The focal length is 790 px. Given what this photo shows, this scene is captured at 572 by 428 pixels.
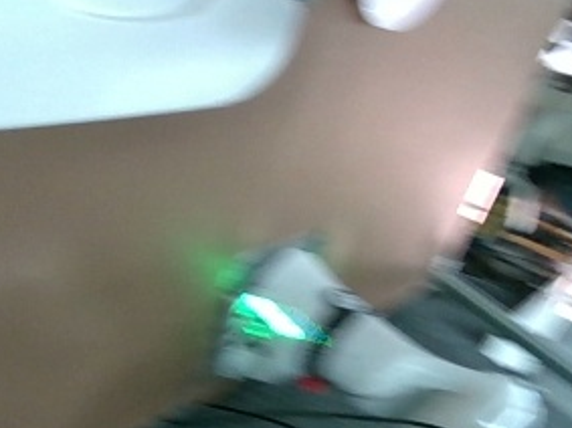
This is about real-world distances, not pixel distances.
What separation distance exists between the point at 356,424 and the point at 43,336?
0.64 meters

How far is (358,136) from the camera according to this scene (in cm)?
113.9

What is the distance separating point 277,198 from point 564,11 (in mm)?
795

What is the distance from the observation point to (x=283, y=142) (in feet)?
3.26

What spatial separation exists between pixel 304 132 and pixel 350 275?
446mm

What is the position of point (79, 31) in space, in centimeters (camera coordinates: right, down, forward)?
(-12.3, -10.9, 46.0)

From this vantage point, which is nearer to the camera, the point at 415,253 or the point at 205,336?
the point at 205,336

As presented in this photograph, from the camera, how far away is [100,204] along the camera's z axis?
79.7cm

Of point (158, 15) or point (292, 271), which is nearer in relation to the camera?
point (158, 15)

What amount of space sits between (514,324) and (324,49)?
0.94 metres

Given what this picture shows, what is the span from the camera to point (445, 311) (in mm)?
1776

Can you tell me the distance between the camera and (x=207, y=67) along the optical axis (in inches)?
22.23

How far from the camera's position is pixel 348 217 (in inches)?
49.48

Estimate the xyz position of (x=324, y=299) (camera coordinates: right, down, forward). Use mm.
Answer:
(52, 116, 1079)

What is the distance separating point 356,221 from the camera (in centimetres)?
129.4

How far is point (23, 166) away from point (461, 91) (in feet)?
2.76

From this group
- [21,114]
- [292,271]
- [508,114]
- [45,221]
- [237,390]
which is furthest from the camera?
[508,114]

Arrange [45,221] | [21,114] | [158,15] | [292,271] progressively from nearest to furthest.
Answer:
1. [21,114]
2. [158,15]
3. [45,221]
4. [292,271]

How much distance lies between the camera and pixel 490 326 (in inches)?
66.37

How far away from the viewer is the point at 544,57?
5.059 ft

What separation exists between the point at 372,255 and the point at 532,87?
50.5cm

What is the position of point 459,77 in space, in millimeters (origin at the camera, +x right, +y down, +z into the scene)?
(289, -228, 1293)

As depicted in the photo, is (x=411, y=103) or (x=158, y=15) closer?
(x=158, y=15)
